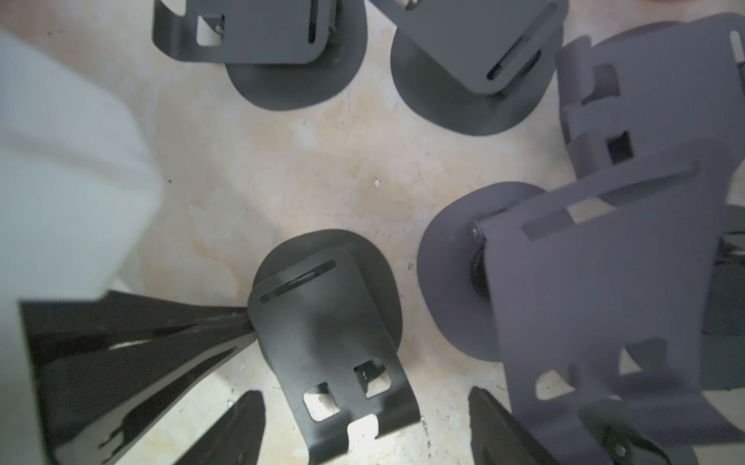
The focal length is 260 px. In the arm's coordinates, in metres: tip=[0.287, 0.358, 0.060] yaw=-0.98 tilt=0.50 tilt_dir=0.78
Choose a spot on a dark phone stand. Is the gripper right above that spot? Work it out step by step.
Dark phone stand: at (323, 314)
Spot straight below the gripper: (375, 364)
Error right in the picture ~ -0.026 m
Error up in the picture ~ 0.021 m
Picture right, in the arm's axes = (cos(yaw), sin(yaw)) = (cos(-0.98), sin(-0.98)) = (0.557, -0.830)
Picture up, in the arm's axes = (-sin(yaw), cos(yaw)) = (0.830, 0.557)
Move = error right * picture right + error up * picture up = -0.026 * (0.557, -0.830) + 0.021 * (0.830, 0.557) = (0.003, 0.033) m
Target = tip + move = (0.287, 0.358) + (0.003, 0.033) = (0.290, 0.391) m
Distance to move = sqrt(0.003**2 + 0.033**2) = 0.033 m
Lined up (within 0.02 m)? 0.033 >= 0.02, so no
